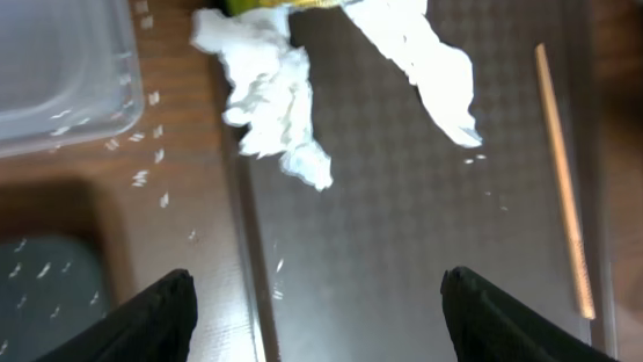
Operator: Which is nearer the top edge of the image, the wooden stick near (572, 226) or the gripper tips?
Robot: The wooden stick near (572, 226) is nearer the top of the image than the gripper tips.
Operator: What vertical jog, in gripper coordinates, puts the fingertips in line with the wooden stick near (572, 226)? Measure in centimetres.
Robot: Go 12.5 cm down.
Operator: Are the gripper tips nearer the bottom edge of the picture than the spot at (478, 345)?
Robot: No.
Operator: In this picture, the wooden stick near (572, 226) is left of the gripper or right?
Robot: It's right for the wooden stick.
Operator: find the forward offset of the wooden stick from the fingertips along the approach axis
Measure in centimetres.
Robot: Something like 19.4 cm.
